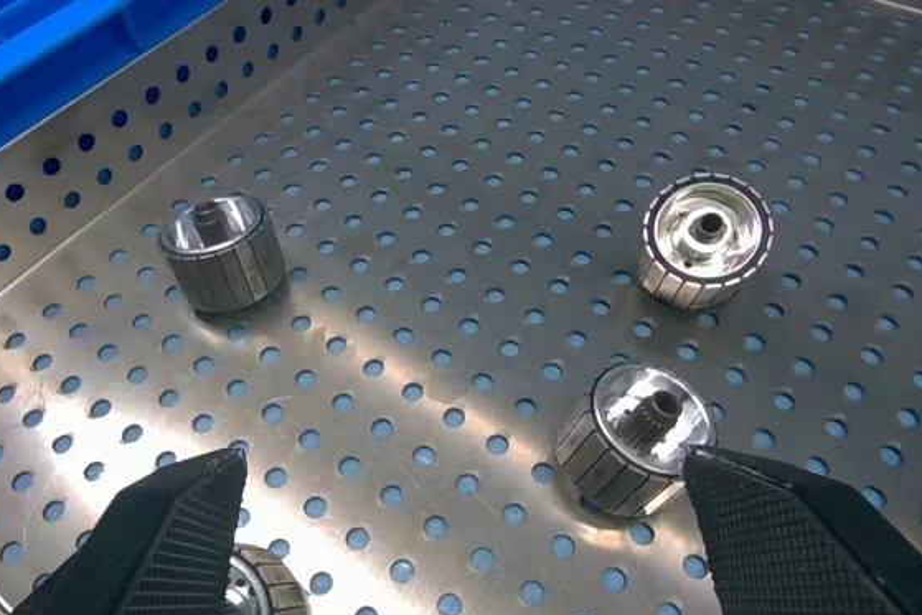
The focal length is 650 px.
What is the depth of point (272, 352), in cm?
22.3
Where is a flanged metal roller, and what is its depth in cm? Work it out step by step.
Pixel: (624, 437)
Opposite edges: (591, 502), (678, 376)
Apparent span = sqrt((678 - 591)^2 + (502 - 376)^2) = 153 px
Real span: about 4.4 cm
Distance from the camera = focal length * real span / apparent span = 650 * 4.4 / 153 = 18.7 cm
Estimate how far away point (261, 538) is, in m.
0.188
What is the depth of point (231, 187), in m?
0.263
